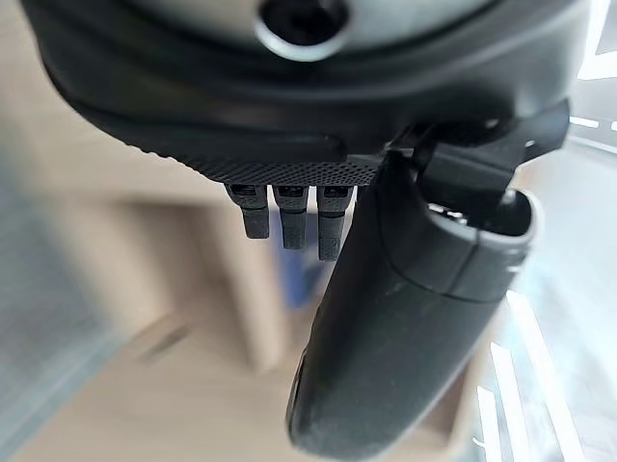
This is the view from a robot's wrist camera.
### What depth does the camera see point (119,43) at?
about 4.4 centimetres

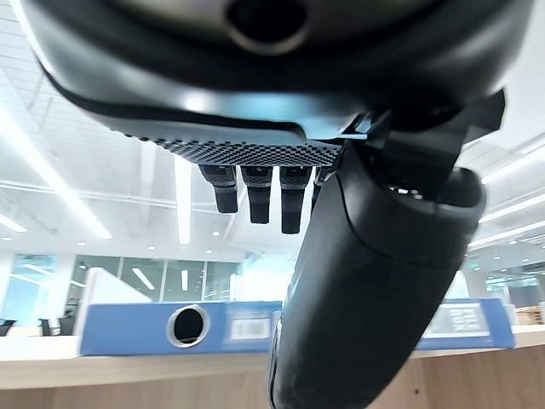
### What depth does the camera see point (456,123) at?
about 5.1 centimetres

